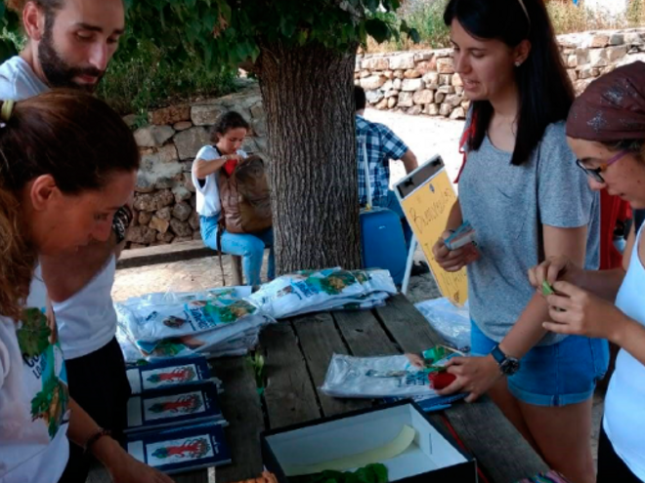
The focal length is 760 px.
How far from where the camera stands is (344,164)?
13.0 ft

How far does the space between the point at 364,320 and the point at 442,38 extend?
10.9 meters

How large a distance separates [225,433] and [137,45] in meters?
2.34

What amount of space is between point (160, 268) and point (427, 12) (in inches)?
330

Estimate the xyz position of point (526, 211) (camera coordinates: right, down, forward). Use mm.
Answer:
(483, -72, 1792)

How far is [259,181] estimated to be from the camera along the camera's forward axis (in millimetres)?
5363

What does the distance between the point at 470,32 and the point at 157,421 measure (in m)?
1.17

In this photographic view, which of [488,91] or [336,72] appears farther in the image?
[336,72]

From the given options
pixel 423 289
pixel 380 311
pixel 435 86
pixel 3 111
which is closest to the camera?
pixel 3 111

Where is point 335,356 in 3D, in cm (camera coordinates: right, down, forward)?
(4, 33, 217)

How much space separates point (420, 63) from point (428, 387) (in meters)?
10.7

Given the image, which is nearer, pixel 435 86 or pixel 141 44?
pixel 141 44

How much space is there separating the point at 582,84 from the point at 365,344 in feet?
30.4

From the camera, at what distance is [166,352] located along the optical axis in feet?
7.35

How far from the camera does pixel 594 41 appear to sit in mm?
10536

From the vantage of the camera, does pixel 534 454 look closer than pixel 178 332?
Yes

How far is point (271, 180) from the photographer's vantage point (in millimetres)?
4058

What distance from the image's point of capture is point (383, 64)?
12570 millimetres

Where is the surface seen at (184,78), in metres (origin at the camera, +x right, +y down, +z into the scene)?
(-1.39, -1.65, 7.78)

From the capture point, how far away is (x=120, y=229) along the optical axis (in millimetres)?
1902

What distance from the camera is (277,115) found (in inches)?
152

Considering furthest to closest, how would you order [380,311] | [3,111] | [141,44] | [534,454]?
1. [141,44]
2. [380,311]
3. [534,454]
4. [3,111]

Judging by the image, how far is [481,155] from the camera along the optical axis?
75.6 inches
